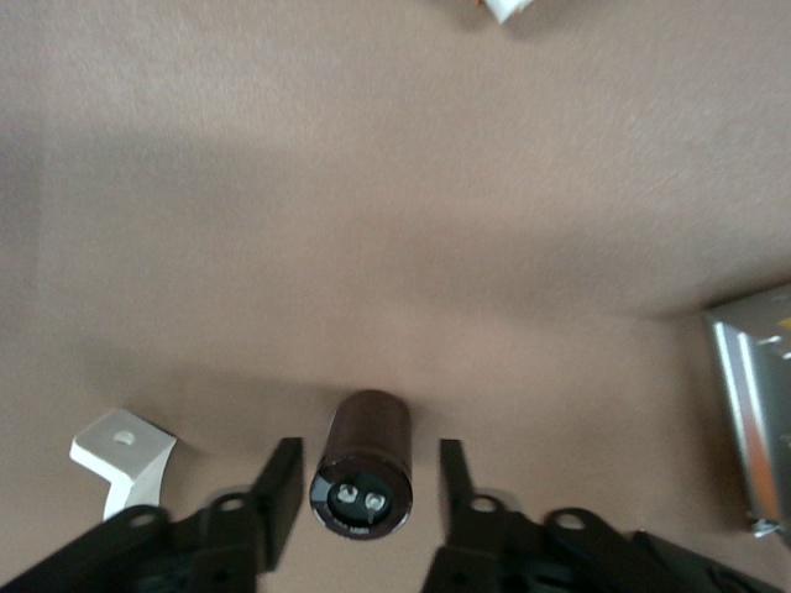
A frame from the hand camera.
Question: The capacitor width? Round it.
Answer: Approximately 3 cm.

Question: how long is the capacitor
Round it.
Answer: Looks like 5 cm.

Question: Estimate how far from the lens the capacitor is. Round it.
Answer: Roughly 13 cm.

